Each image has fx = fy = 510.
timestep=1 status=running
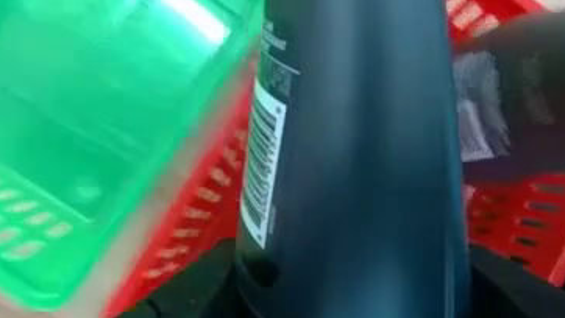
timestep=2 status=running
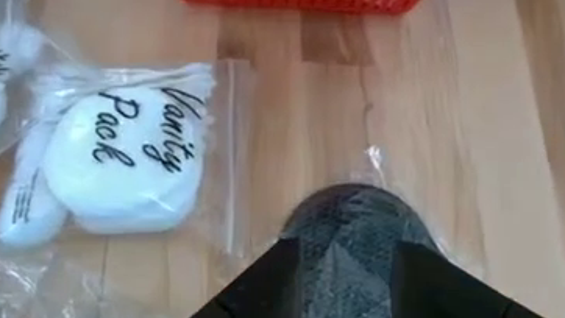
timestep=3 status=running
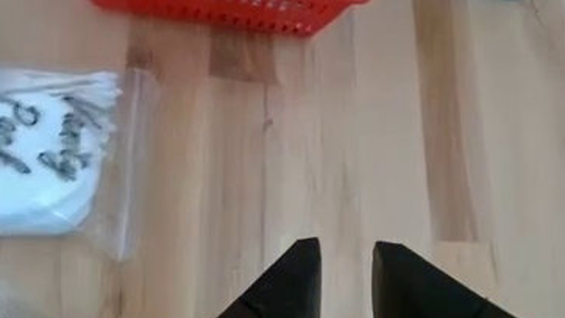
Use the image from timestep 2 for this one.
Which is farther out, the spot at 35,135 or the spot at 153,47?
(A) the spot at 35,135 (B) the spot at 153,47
B

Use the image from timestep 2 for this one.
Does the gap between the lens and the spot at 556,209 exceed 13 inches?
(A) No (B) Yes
A

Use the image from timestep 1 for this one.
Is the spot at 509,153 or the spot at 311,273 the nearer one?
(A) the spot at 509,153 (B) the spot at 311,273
B

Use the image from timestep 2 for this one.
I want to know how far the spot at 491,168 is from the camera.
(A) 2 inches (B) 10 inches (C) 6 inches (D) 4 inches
B

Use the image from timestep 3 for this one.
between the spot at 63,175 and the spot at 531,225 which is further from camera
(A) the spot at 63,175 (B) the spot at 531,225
B

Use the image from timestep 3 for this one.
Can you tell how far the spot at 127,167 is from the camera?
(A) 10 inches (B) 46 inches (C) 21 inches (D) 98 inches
A

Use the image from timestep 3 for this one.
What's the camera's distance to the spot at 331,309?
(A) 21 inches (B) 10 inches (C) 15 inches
B

